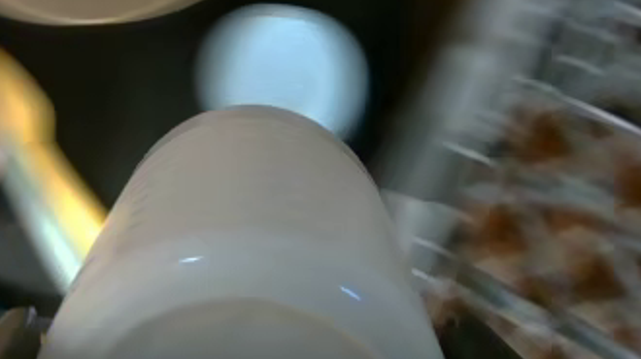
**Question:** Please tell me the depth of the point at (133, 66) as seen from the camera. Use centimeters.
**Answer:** ~34.2 centimeters

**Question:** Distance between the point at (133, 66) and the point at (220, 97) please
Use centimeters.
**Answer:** ~10.4 centimeters

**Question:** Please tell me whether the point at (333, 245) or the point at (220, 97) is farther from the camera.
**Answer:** The point at (220, 97)

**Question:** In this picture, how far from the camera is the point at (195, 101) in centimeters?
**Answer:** ~34.5 centimeters

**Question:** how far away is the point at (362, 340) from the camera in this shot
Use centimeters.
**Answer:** ~8.0 centimeters

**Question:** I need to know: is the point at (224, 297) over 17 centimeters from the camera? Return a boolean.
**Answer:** False

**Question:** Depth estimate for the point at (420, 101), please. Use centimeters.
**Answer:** ~35.1 centimeters

